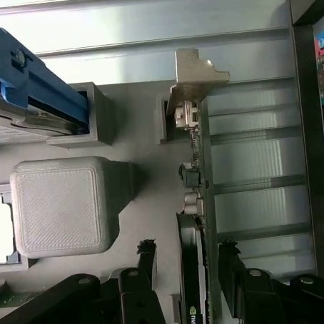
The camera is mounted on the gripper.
Roughly how far is the gpu at pixel column 193, row 274 from pixel column 145, row 28 in the actual scene? Answer: 18.8 cm
Roughly how far is pixel column 122, row 37 from pixel column 256, row 260 in the actual scene? Answer: 21.0 cm
Roughly how far is pixel column 94, row 220 from pixel column 282, row 223 in the actual scene? Answer: 18.6 cm
Roughly how far is pixel column 226, row 260 from pixel column 157, row 71 in the actual scene? Answer: 15.9 cm
Which is the more faraway one, the gpu at pixel column 193, row 274 or pixel column 256, row 260? Answer: pixel column 256, row 260
Guess how far pixel column 157, row 71 is from the lens. Answer: 22.7 cm
distance camera pixel column 226, row 260 Answer: 12.4 cm
What's the distance to pixel column 282, row 223 from the camera position? Answer: 22.2 cm
